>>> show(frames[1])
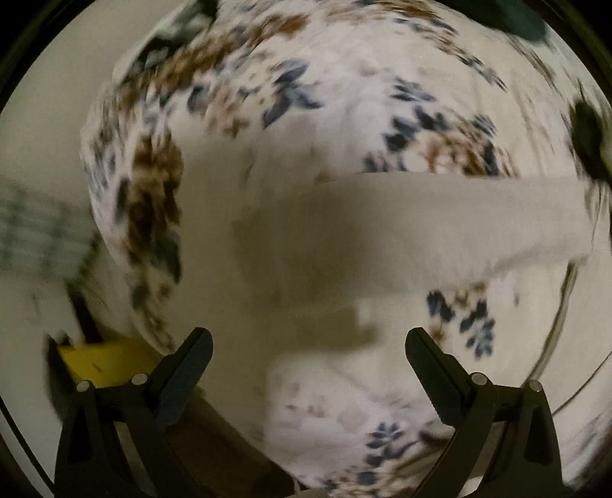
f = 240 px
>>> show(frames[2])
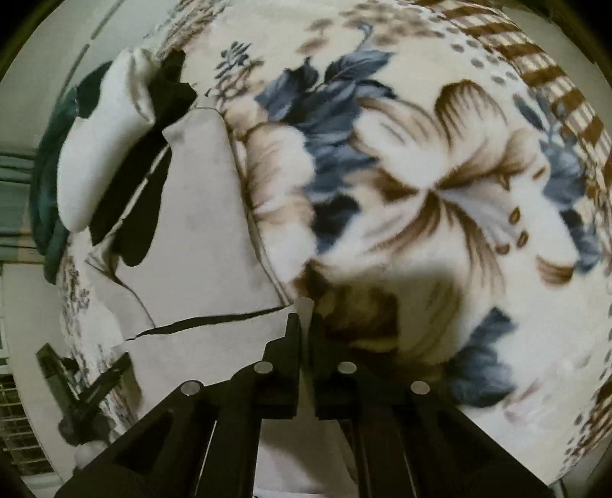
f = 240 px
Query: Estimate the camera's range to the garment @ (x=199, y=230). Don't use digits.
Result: Eighteen centimetres
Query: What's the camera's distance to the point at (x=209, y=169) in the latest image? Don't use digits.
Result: Seventeen centimetres
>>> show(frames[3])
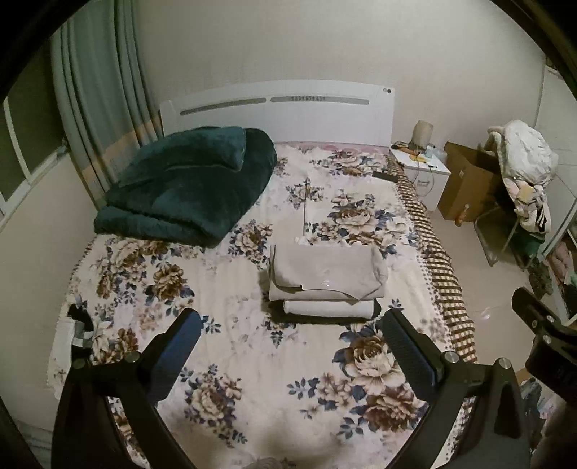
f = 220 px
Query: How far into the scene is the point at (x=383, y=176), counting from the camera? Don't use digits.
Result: One hundred thirteen centimetres
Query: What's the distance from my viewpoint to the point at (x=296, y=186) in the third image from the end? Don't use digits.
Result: Eighteen centimetres
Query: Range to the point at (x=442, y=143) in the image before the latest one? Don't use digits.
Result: Eleven centimetres
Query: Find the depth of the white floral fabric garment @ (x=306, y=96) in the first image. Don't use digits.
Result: Twenty centimetres
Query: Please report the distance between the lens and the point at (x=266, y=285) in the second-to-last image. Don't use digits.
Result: Fifteen centimetres
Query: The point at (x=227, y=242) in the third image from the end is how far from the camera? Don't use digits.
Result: Nineteen centimetres
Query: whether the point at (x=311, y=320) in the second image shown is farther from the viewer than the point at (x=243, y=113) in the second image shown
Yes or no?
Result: No
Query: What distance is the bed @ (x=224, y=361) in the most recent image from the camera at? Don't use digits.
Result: Fifty-three centimetres
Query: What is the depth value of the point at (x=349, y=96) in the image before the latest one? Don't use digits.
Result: Thirteen centimetres
